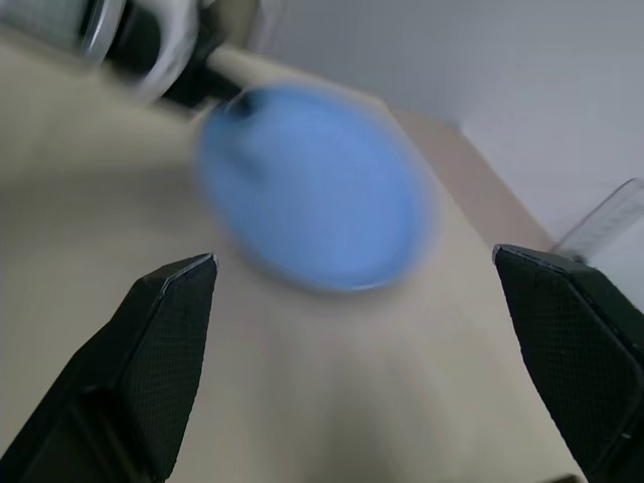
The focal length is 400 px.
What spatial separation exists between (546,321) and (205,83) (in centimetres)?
24.0

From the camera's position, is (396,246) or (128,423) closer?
(128,423)

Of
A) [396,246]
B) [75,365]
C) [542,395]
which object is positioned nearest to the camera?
[75,365]

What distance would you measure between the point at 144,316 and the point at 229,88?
0.236m

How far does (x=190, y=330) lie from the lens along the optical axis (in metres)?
0.083

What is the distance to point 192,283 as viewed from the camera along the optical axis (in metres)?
0.084

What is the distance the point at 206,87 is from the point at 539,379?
24.6 cm

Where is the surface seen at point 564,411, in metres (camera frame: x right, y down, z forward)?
(0.047, 0.032, 0.074)

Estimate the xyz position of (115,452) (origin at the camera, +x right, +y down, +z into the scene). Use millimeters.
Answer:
(-31, 33, 60)

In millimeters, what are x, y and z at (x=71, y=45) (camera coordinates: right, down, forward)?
(-119, -94, 191)

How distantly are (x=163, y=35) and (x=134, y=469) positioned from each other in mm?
213

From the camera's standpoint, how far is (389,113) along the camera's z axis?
0.717 meters

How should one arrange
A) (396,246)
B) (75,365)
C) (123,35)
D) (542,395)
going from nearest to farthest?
(75,365) < (542,395) < (123,35) < (396,246)

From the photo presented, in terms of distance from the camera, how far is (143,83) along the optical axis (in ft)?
0.725

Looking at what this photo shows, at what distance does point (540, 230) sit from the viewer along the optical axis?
0.634m

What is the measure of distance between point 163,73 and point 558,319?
0.735 feet

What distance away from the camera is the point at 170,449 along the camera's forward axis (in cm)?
7.1

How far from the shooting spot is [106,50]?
0.656 feet

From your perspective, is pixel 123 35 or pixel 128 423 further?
pixel 123 35

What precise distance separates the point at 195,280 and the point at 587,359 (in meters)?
0.075

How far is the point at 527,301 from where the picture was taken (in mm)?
86

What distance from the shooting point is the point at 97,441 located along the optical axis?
0.058m

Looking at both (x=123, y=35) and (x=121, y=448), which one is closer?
(x=121, y=448)
